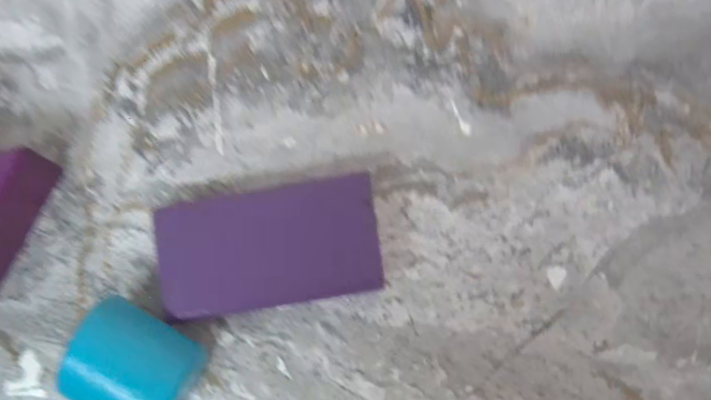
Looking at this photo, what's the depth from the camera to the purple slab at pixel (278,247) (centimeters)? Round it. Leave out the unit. 17
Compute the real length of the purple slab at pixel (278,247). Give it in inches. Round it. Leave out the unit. 2
